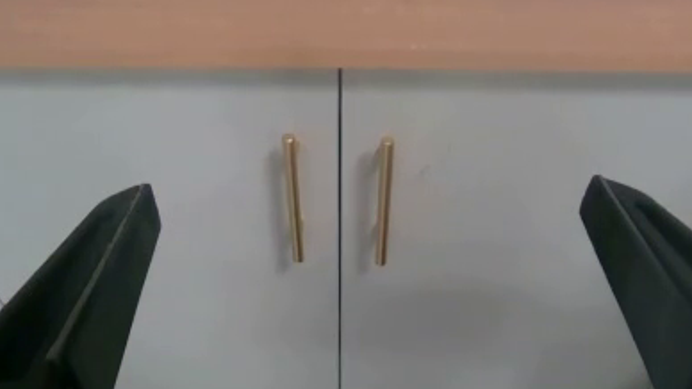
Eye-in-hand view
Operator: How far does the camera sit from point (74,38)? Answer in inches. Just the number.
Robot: 15.9
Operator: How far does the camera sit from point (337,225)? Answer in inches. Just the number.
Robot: 21.1
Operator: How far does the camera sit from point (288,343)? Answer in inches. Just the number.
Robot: 26.0
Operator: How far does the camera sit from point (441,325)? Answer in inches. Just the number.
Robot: 25.3
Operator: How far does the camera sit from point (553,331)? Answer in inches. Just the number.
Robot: 25.8
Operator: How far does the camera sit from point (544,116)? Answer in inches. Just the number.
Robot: 18.1
